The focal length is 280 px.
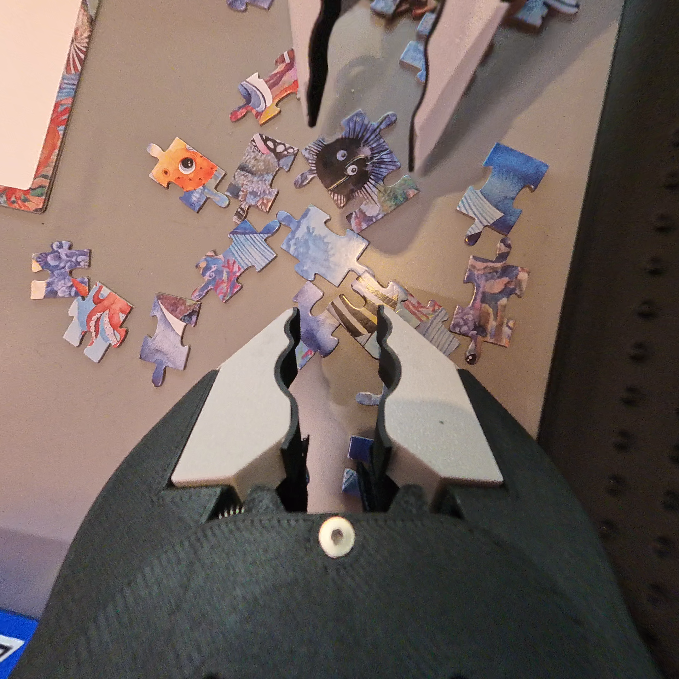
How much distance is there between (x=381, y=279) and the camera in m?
0.18

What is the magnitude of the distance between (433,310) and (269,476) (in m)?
0.14

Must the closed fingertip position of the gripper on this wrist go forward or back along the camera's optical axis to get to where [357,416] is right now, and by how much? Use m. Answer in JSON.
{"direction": "forward", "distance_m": 0.022}

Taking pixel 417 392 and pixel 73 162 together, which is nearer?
pixel 417 392

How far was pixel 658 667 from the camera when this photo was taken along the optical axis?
129mm

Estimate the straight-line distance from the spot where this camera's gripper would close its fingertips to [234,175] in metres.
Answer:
0.13

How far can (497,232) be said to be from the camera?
0.17 m

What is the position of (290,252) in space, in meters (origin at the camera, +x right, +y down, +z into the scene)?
(-0.032, -0.056, 0.185)

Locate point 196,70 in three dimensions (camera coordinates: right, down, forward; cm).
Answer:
(-10.1, -19.0, 20.1)

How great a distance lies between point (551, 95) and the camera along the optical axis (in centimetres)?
16.9

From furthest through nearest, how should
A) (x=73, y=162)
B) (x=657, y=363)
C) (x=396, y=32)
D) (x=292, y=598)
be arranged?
(x=73, y=162)
(x=396, y=32)
(x=657, y=363)
(x=292, y=598)

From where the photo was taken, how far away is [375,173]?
0.18 metres

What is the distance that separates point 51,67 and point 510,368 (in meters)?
0.39

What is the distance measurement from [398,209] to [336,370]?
107 millimetres

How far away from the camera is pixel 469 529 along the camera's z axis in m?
0.05

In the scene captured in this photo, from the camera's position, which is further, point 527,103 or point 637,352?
point 527,103

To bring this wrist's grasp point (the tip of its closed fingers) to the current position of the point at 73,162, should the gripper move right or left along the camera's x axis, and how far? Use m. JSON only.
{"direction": "left", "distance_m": 0.197}

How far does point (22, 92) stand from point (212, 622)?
1.208ft

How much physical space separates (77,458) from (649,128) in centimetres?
39.0

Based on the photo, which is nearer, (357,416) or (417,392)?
(417,392)

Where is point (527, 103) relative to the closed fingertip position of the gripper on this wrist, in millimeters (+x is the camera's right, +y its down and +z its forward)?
(113, -126, 19)

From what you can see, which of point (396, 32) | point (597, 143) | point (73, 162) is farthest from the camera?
point (73, 162)

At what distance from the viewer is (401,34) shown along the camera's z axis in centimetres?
18.3

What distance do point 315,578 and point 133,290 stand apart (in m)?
0.22

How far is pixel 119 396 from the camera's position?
0.638 feet

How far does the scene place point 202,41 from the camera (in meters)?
0.20

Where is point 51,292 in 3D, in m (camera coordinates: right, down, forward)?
(-0.208, -0.034, 0.205)
